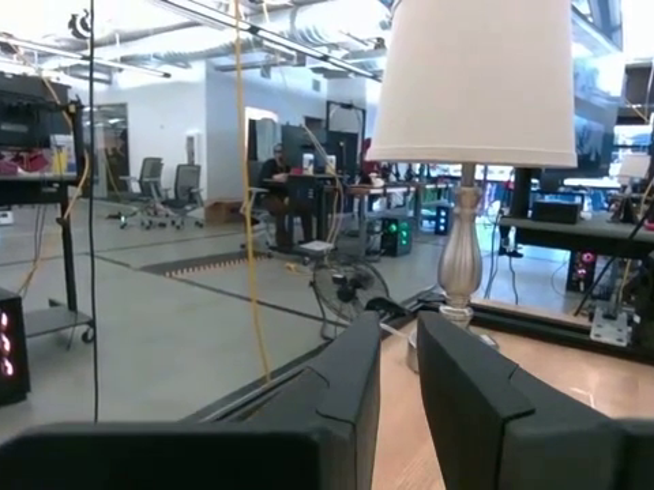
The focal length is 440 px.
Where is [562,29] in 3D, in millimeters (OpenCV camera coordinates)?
(260, -239, 472)

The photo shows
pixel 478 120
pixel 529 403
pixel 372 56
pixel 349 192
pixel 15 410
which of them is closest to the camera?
pixel 529 403

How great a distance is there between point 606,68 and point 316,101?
4.997 meters

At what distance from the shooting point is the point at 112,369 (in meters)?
2.298

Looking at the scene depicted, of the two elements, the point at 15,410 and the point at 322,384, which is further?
the point at 15,410

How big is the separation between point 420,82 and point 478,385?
470mm

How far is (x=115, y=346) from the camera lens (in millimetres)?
2579

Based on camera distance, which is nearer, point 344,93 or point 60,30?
point 60,30

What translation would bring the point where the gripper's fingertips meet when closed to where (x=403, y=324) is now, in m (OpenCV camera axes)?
(0.113, 0.113, 0.624)

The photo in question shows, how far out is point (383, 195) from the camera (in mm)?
5014

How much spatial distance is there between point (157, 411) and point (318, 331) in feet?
3.922

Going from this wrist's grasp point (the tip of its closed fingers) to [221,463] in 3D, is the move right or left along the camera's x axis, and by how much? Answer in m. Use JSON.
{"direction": "left", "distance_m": 0.025}

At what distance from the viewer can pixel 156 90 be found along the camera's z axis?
20.331 feet

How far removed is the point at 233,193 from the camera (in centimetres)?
633.1

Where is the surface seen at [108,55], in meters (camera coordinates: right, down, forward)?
(-2.822, -2.460, 5.865)

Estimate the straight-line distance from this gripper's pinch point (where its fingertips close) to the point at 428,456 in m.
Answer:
0.363

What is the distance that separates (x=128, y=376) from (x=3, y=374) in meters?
0.503

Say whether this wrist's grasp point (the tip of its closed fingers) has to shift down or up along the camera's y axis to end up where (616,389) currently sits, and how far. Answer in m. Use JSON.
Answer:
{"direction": "down", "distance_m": 0.166}

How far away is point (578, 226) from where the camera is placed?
105.8 cm

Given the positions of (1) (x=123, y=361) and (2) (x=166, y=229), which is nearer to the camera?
(1) (x=123, y=361)

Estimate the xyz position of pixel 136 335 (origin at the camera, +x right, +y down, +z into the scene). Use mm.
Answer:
(-1152, 552, 2739)

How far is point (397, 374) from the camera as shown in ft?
1.879

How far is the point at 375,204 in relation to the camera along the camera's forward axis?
5.245 m

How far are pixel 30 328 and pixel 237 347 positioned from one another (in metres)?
1.123

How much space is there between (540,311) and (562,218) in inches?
15.74

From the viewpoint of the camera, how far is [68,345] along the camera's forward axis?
2.600 m

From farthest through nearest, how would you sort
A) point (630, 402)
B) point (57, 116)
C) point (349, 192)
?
point (349, 192) → point (57, 116) → point (630, 402)
